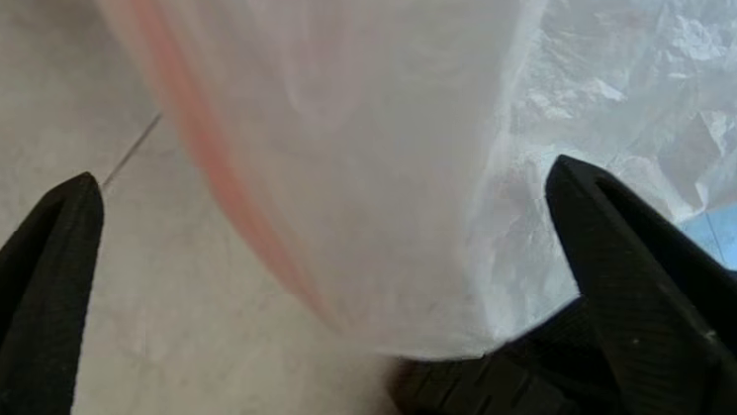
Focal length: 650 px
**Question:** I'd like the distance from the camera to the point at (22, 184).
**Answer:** 28.2 cm.

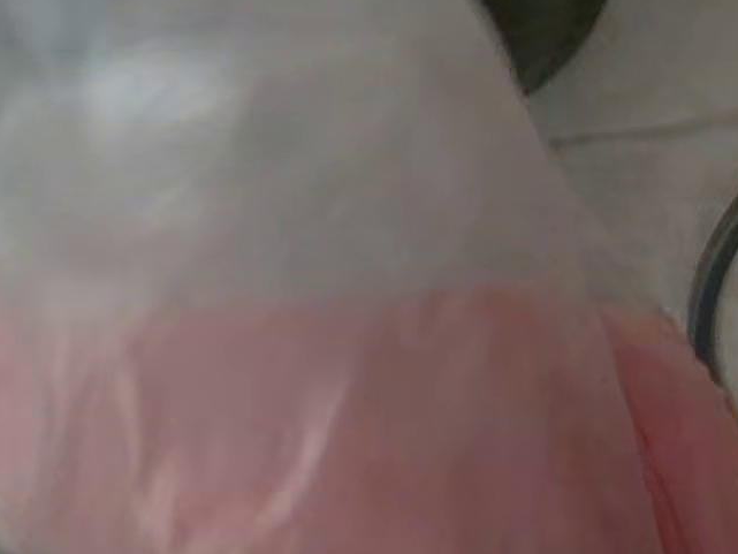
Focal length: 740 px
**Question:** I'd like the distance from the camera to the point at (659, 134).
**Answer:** 34.3 cm.

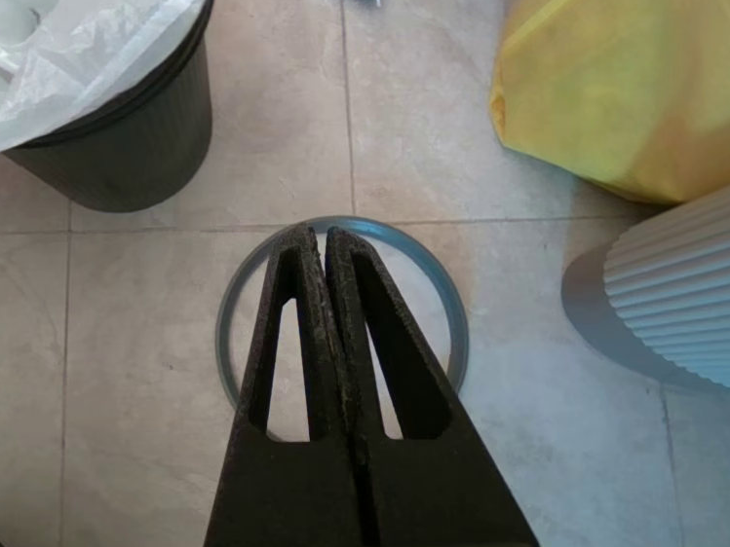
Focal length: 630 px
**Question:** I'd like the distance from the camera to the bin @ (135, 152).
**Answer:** 46.2 cm.

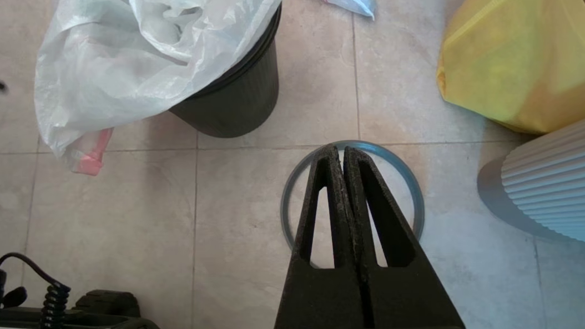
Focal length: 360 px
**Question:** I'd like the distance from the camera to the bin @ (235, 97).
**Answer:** 47.4 cm.

